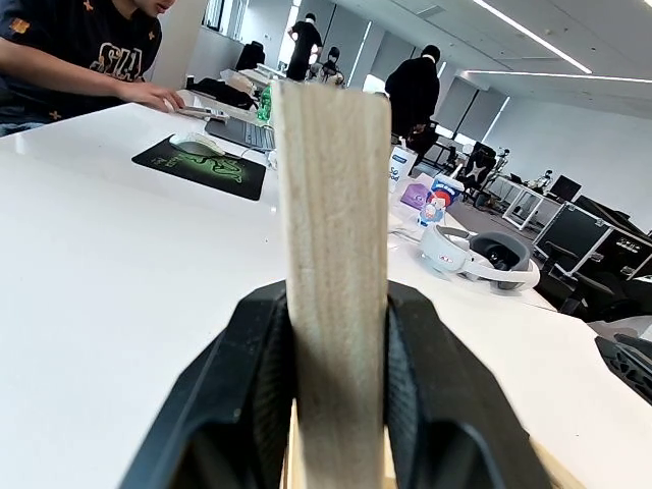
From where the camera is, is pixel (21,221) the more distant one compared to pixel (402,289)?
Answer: Yes.
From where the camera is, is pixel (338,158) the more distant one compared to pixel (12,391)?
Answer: No.
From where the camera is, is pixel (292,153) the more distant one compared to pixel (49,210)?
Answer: No.
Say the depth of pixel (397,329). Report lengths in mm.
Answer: 66
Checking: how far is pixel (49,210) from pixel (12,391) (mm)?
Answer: 263
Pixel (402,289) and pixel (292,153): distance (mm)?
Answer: 42
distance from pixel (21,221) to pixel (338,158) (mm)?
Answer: 450
